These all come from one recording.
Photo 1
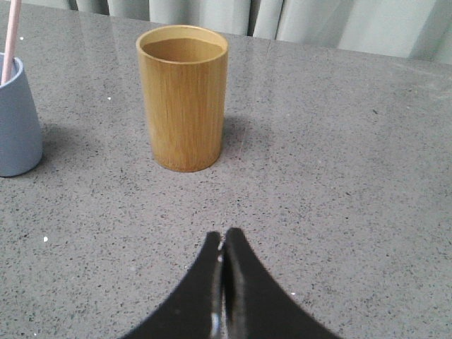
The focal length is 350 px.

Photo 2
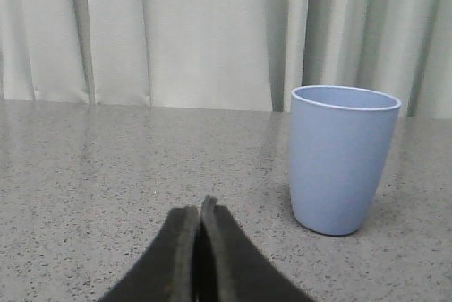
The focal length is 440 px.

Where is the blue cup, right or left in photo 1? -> Left.
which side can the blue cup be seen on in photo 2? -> Right.
